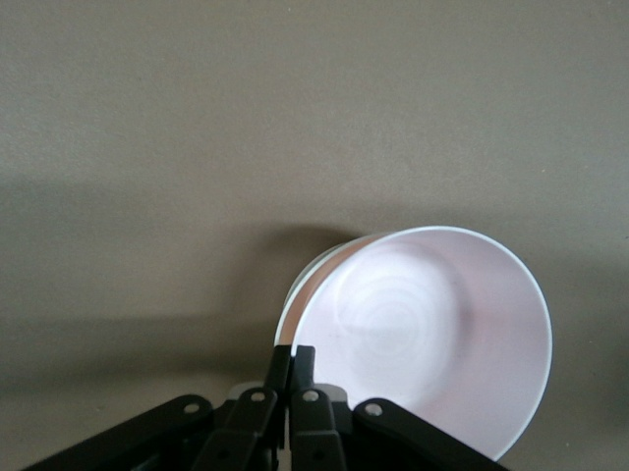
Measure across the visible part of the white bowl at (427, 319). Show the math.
True span ≈ 12.1 cm
Opposite edges: (301, 278), (548, 369)
Span in the image = √((548 − 301)² + (369 − 278)²) = 263 px
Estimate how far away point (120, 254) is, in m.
0.19
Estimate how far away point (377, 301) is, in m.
0.20
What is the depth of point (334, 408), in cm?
12.2
